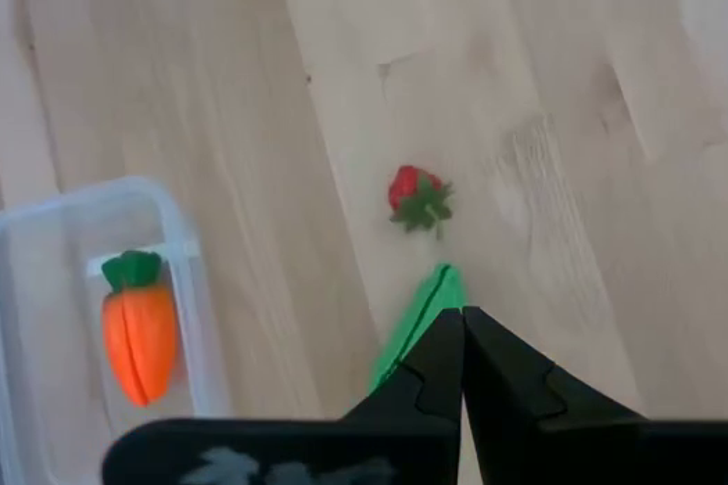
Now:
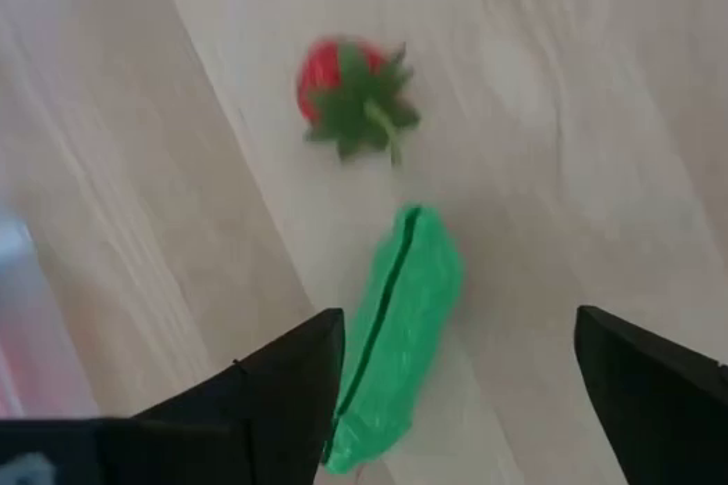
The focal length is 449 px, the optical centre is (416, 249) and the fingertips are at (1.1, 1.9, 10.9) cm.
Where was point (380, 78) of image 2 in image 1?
[437, 194]
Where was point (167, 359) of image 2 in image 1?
[276, 346]
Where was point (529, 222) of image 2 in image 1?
[508, 284]
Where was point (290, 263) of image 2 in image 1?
[363, 290]
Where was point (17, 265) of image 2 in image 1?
[193, 263]
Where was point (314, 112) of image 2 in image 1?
[397, 205]
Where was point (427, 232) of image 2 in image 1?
[451, 279]
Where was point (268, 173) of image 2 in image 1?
[359, 234]
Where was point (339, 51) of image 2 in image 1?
[418, 175]
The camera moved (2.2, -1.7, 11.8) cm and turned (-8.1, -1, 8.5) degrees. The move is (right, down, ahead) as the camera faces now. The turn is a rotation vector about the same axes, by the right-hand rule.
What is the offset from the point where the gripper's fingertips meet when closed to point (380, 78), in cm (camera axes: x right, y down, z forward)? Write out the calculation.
Match in image 1: (437, 194)
Lens distortion: small
Corrected for the turn = (437, 194) rotated by (8.1, 1, -8.5) degrees = (432, 125)
Shift in x = 432 - 380 = 52 px
Pixels from centre = 432 - 416 = 16 px
Depth = (focal length * move right - pixels from centre * move ahead) / shift = (449 * 2.2 - 16 * 11.8) / 52 = (987.8 - 188.8) / 52 = 799 / 52 = 15.4 cm
Right of the camera = (x - centre x) * depth / focal length = (380 - 416) * 15.4 / 449 = -1.2 cm
Down from the camera = (y - centre y) * depth / focal length = (78 - 249) * 15.4 / 449 = -5.9 cm
Offset = (right, down, depth) - fingertips = (-1.2, -5.9, 15.4) - (1.1, 1.9, 10.9) = (-2.3, -7.8, 4.5) cm
Between the fingers? no
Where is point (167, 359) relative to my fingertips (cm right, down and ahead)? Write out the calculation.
Match in image 1: (276, 346)
Lens distortion: small
Corrected for the turn = (276, 346) rotated by (8.1, 1, -8.5) degrees = (298, 299)
Shift in x = 298 - 167 = 131 px
Pixels from centre = 298 - 416 = -118 px
Depth = (focal length * move right - pixels from centre * move ahead) / shift = (449 * 2.2 - (-118) * 11.8) / 131 = (987.8 - (-1392.4)) / 131 = 2380.2 / 131 = 18.2 cm
Right of the camera = (x - centre x) * depth / focal length = (167 - 416) * 18.2 / 449 = -10.1 cm
Down from the camera = (y - centre y) * depth / focal length = (359 - 249) * 18.2 / 449 = 4.5 cm
Offset = (right, down, depth) - fingertips = (-10.1, 4.5, 18.2) - (1.1, 1.9, 10.9) = (-11.2, 2.6, 7.3) cm
Between the fingers? no
